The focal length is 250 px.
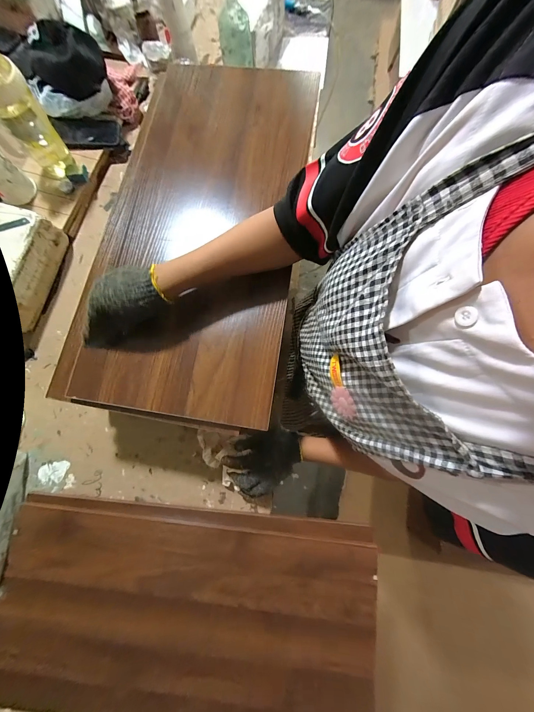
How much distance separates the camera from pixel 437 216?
177 mm

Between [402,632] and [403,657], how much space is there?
0.304ft

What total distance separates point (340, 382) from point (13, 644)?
763 millimetres

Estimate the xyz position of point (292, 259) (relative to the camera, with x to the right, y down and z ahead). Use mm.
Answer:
(39, -149, 389)

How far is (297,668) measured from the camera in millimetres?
448

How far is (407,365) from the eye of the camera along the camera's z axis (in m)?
0.21

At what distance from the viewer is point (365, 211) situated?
0.851 ft

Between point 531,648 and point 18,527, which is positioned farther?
point 531,648

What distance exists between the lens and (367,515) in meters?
1.13

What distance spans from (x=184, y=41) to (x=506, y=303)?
46.04 inches

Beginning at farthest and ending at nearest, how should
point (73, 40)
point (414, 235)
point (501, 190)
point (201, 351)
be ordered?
1. point (73, 40)
2. point (201, 351)
3. point (414, 235)
4. point (501, 190)

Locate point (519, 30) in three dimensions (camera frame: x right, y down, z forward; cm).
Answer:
(13.6, -17.6, 13.5)

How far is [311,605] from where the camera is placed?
466 millimetres

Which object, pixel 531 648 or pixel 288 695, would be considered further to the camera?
pixel 531 648

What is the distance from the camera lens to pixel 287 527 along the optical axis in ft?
1.62

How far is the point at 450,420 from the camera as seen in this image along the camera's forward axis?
0.637 ft

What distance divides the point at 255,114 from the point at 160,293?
0.45 meters

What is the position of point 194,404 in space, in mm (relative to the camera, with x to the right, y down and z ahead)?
(-111, 74, 382)

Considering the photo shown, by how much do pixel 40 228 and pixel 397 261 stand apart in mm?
759

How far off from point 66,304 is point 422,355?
77.2 cm

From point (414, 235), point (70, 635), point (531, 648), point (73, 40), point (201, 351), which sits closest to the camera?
point (414, 235)

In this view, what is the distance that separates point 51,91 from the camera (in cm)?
63.7

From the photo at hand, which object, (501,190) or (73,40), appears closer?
(501,190)
